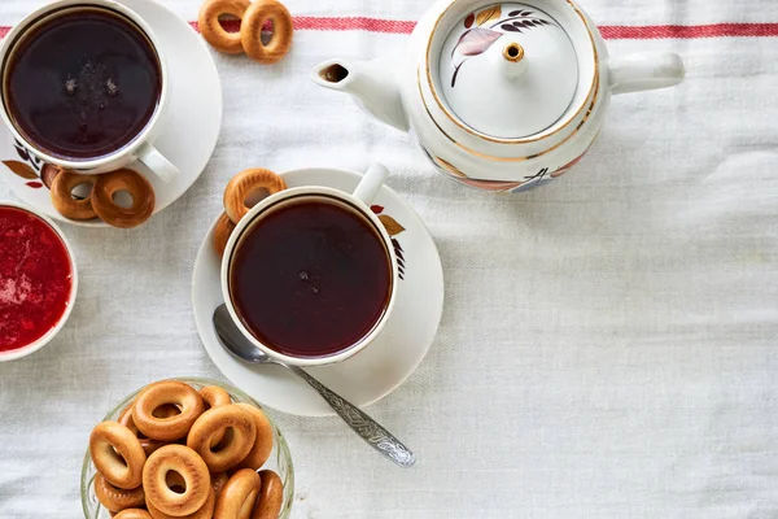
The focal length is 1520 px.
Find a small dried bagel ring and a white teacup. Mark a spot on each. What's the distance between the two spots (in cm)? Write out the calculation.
Small dried bagel ring: pixel (158, 401), depth ≈ 81.0 cm
White teacup: pixel (342, 200), depth ≈ 82.1 cm
Difference in the image plane ≈ 14.6 cm
Depth difference = 82.1 − 81.0 = 1.1 cm
Straight-line distance = √(difference in the image plane² + depth difference²) = √(14.6² + 1.1²) = 14.6 cm
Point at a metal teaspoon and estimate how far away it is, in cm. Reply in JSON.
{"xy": [332, 397], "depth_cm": 85.7}
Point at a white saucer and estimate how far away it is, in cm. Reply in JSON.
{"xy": [374, 358], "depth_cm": 87.4}
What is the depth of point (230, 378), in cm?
86.2
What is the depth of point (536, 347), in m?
0.907
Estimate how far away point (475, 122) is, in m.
0.777
